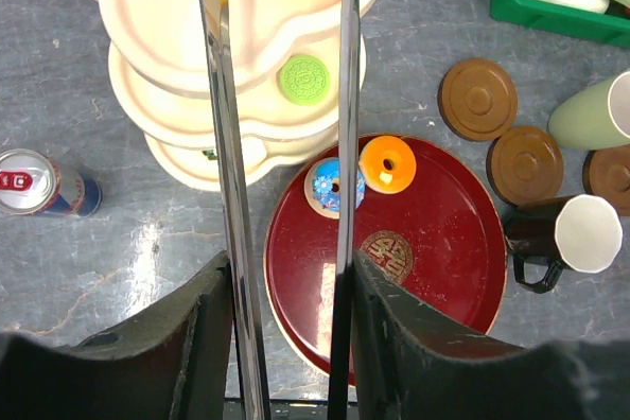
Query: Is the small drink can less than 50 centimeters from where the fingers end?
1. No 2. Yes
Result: 2
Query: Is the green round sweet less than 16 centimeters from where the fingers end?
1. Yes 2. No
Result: 2
